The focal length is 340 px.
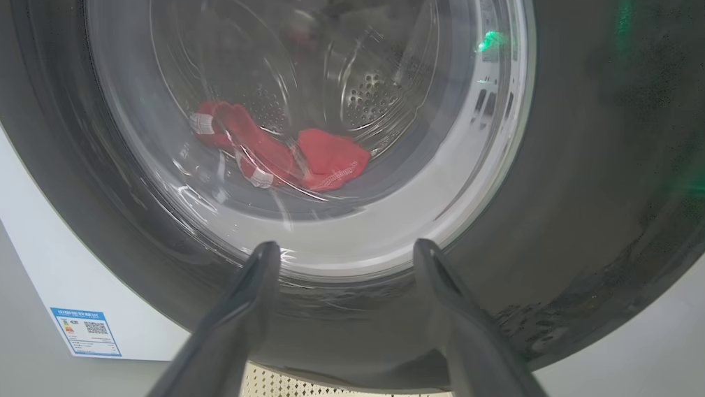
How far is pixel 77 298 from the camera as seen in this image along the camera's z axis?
1.337 feet

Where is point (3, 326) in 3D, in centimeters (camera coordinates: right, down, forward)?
(-55.7, 20.5, 50.8)

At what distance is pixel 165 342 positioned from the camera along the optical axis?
473 mm

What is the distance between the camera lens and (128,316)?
433 mm

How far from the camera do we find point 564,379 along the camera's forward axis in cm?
62.4

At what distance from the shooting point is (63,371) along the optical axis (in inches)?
18.66

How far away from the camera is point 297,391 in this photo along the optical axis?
1.648ft

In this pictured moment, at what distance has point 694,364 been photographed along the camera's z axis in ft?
2.288

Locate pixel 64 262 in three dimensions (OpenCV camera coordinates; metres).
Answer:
(-0.328, 0.073, 0.373)

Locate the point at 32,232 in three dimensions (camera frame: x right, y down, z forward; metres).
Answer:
(-0.340, 0.036, 0.344)

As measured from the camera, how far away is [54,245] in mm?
358

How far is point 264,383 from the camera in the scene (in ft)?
1.551
